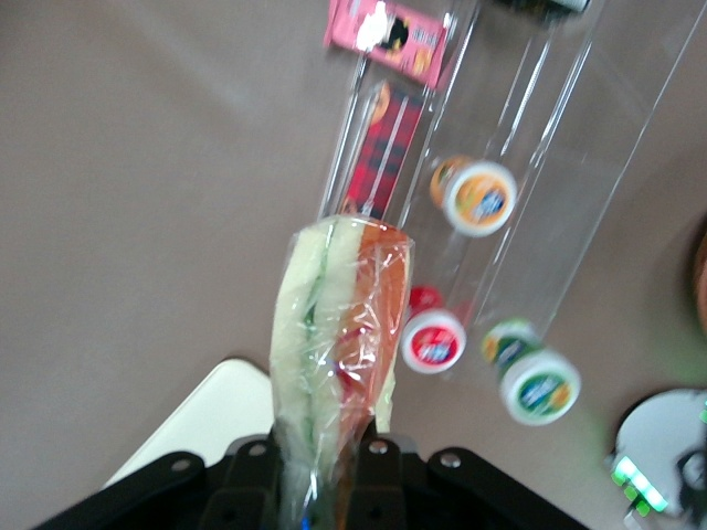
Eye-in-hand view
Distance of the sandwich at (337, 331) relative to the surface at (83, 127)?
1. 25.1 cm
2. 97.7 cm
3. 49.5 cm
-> 3
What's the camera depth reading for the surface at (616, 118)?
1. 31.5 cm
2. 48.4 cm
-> 2
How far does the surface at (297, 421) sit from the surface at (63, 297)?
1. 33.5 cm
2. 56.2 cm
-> 2
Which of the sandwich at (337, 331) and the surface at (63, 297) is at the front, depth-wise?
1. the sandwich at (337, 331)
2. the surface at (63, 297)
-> 1
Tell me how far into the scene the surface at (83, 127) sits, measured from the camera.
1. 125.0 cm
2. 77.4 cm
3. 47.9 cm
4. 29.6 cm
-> 3
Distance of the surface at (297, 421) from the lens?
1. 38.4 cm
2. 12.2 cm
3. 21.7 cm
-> 2
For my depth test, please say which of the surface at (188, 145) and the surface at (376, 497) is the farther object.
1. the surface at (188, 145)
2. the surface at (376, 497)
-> 1
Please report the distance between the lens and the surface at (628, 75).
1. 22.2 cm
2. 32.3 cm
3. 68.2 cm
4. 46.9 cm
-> 4
